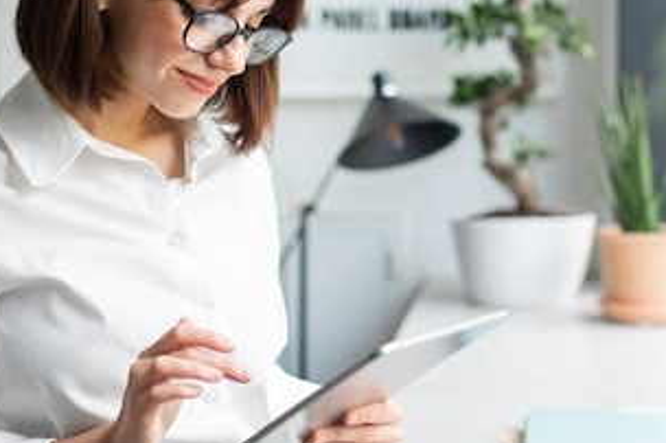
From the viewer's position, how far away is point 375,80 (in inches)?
116

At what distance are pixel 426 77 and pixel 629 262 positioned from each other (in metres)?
1.01

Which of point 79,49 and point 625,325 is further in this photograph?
point 625,325

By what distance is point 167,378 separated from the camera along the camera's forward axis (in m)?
1.10

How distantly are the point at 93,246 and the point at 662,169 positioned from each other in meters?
2.06

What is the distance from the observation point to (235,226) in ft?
4.93

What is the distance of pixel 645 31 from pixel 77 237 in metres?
2.15

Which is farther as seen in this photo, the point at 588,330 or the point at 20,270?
the point at 588,330

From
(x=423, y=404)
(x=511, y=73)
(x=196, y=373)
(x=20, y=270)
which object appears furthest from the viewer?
(x=511, y=73)

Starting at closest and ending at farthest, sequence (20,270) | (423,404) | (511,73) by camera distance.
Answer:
(20,270), (423,404), (511,73)

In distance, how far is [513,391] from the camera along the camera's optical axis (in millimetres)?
2103

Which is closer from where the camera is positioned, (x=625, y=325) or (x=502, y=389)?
(x=502, y=389)

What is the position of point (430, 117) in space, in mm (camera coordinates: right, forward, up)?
(210, 2889, 224)

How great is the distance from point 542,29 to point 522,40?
0.17 ft

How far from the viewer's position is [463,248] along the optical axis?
293 cm

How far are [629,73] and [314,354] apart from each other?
111 cm

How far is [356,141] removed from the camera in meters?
2.85

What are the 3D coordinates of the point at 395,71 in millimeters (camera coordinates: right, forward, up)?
(161, 3472, 388)

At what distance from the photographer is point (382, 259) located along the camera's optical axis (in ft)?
11.6

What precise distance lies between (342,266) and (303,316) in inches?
14.2

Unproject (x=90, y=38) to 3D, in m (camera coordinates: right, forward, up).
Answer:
(-0.24, 1.34, 0.18)

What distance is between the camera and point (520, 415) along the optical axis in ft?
6.38

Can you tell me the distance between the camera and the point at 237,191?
1522 mm
